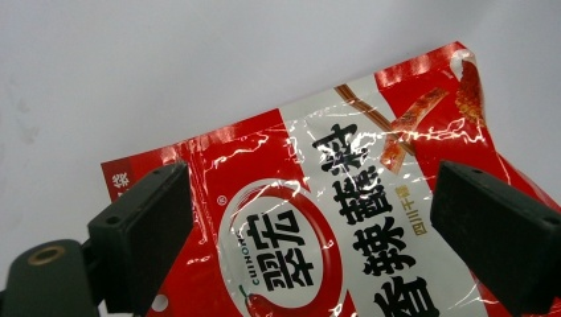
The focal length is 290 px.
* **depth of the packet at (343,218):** 6.1in
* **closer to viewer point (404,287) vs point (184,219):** point (184,219)
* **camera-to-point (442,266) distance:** 5.5in
